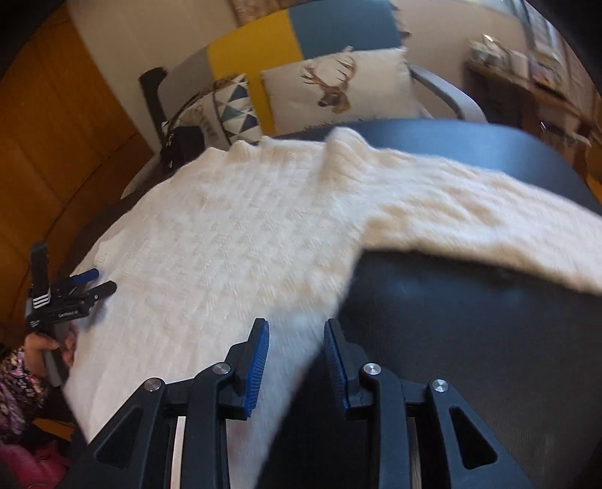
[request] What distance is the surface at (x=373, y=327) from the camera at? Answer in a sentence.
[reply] Seen from the camera, the surface at (x=373, y=327) lies at a depth of 5.5 in.
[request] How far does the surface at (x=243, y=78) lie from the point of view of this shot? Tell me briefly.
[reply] The depth of the surface at (x=243, y=78) is 24.8 in.
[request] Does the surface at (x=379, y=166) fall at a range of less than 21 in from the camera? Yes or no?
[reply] yes
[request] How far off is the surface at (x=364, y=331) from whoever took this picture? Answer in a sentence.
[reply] Relative to the camera, the surface at (x=364, y=331) sits at a depth of 5.5 in.
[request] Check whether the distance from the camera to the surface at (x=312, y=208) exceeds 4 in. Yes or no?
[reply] yes
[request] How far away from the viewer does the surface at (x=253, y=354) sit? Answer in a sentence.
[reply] The distance from the camera to the surface at (x=253, y=354) comes out to 3.3 in.
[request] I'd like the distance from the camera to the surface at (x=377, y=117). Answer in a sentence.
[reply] The surface at (x=377, y=117) has a depth from the camera of 23.5 in.
